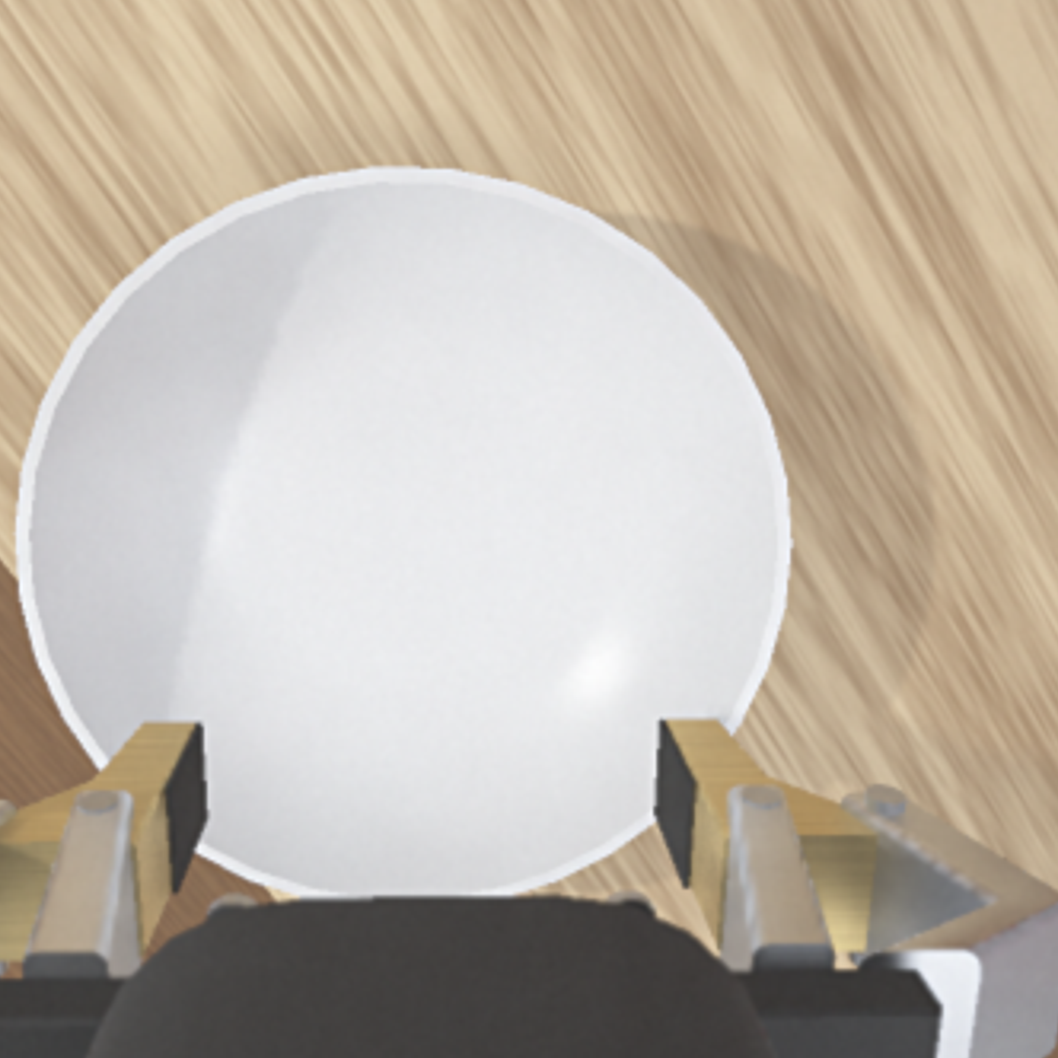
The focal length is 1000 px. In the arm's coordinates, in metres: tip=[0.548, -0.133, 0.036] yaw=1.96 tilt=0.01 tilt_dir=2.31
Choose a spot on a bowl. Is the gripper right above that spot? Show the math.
Bowl: pixel (406, 530)
Where the gripper would land: (428, 544)
Gap right in the picture ≈ -0.006 m
Gap up in the picture ≈ 0.004 m
Picture right, in the arm's axes = (cos(yaw), sin(yaw)) = (cos(1.96), sin(1.96)) = (-0.379, 0.925)
Picture up, in the arm's axes = (-sin(yaw), cos(yaw)) = (-0.925, -0.379)
Move = gap right × picture right + gap up × picture up = -0.006 × (-0.379, 0.925) + 0.004 × (-0.925, -0.379) = (-0.001, -0.007) m
Target = tip + move = (0.548, -0.133) + (-0.001, -0.007) = (0.547, -0.140) m
Length of the move = √((-0.001)² + (-0.007)²) = 0.007 m
Lined up (within 0.02 m)? 0.007 < 0.02, so yes
